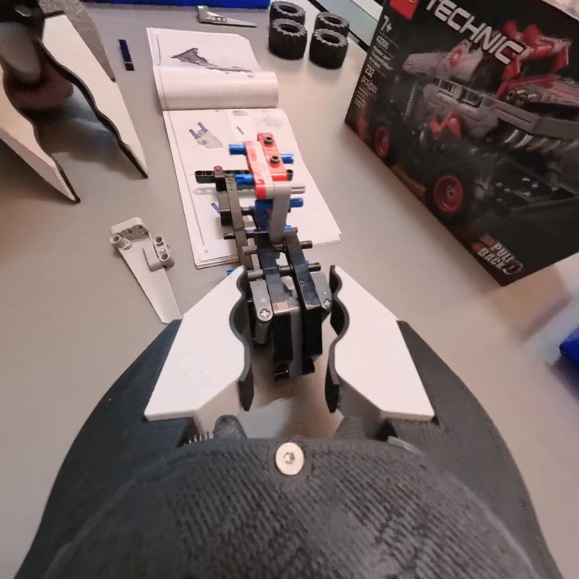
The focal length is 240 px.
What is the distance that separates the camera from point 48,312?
0.515ft

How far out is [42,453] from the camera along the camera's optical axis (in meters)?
0.13

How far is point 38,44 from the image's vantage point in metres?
0.18

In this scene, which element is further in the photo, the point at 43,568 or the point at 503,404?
the point at 503,404

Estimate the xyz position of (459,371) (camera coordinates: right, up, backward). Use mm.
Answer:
(130, -63, -186)

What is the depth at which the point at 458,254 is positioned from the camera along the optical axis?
0.24 meters

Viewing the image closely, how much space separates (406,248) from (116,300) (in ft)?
0.80

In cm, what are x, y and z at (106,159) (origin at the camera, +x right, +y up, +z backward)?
(-16.5, 11.7, -22.0)

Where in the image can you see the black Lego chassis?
(282, 282)

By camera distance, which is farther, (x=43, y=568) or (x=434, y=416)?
(x=434, y=416)

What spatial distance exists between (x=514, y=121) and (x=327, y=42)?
29.9cm

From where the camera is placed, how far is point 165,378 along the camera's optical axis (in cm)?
7.0

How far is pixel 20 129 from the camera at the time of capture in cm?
16.4

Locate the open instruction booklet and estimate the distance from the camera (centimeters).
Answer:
[219, 131], 25.5 centimeters

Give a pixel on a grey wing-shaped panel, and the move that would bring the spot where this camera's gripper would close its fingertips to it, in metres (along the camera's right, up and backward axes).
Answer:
(141,266), offset (-0.109, 0.003, -0.026)

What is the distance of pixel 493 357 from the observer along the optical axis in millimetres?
196

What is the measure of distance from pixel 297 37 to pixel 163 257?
14.87 inches

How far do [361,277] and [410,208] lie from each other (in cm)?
11.2

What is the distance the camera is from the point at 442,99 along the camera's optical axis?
21.0cm

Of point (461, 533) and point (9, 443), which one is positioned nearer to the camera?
point (461, 533)
